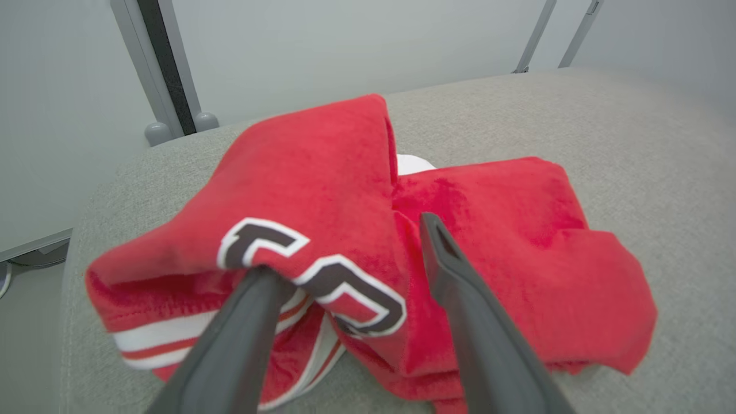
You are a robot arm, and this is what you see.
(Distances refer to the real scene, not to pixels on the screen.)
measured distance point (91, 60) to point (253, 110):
0.247 m
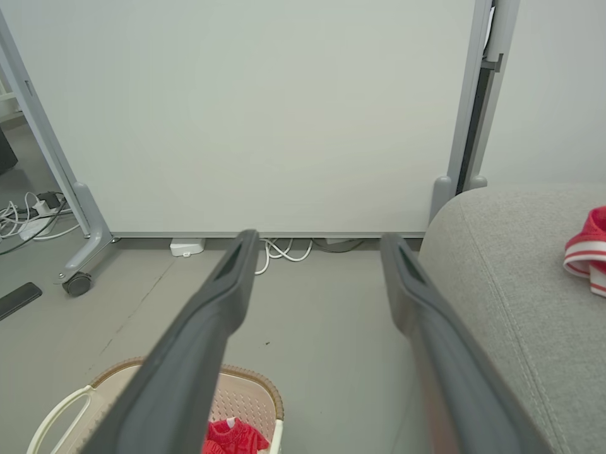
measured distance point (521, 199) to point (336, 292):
0.469 m
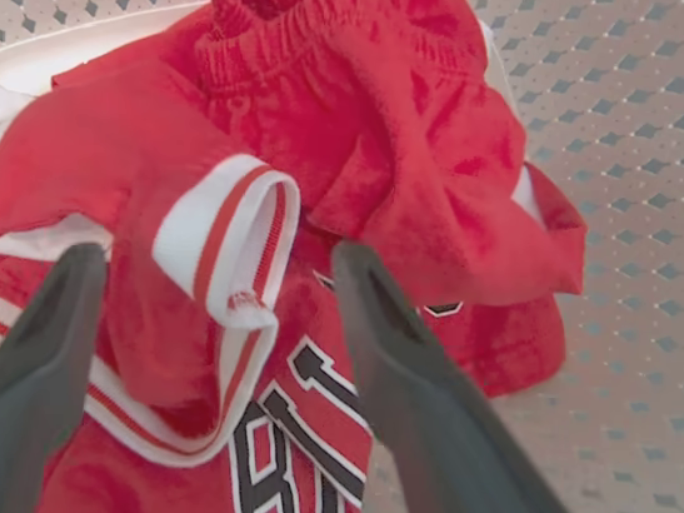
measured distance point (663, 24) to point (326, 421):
0.165 m
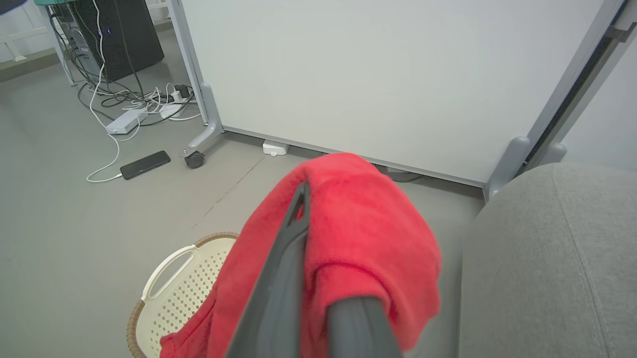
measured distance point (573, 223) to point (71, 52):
2.240 m
